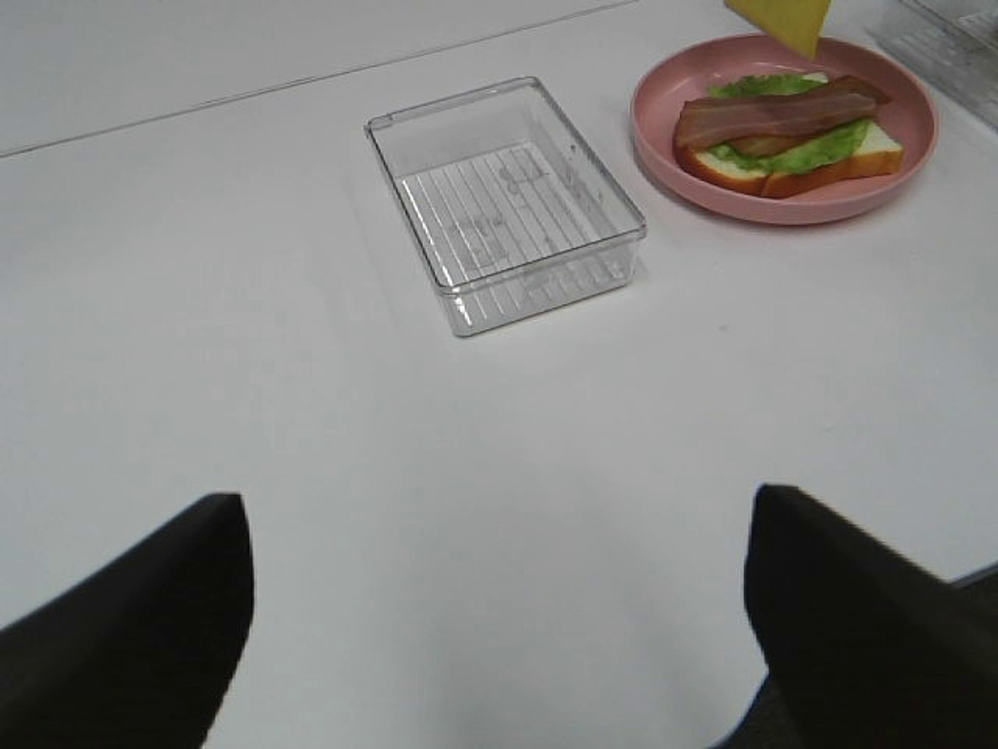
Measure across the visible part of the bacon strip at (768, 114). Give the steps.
Actual span ≈ 14.8 cm
Edges: (677, 128), (886, 96)
Apparent span = √((886 - 677)² + (128 - 96)²) = 211 px
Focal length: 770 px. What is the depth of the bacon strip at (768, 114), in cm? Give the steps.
Distance from the camera = focal length × actual span / apparent span = 770 × 14.8 / 211 = 54.0 cm
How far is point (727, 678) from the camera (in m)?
0.336
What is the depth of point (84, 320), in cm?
51.0
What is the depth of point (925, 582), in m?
0.088
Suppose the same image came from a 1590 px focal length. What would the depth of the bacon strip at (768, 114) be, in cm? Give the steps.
Distance from the camera = focal length × actual span / apparent span = 1590 × 14.8 / 211 = 111.5 cm
